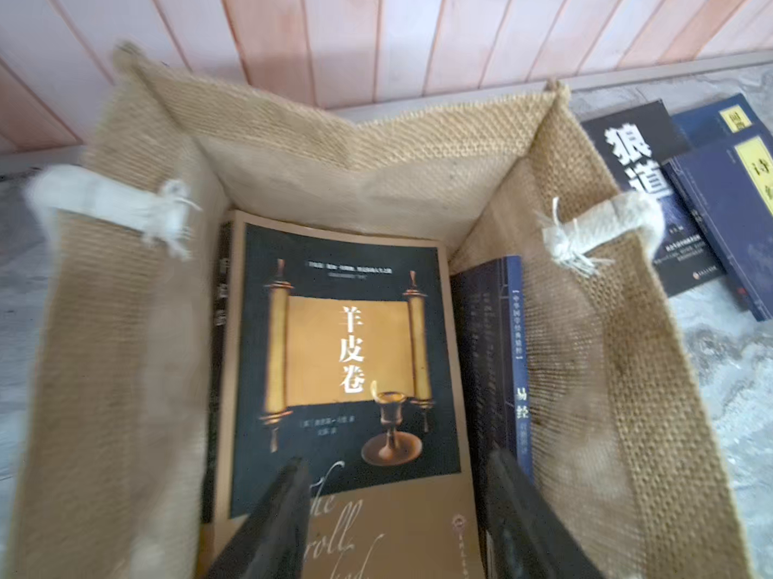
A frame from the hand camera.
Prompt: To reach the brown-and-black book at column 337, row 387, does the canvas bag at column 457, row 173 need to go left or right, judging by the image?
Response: left

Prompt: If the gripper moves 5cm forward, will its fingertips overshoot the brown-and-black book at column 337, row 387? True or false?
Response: false

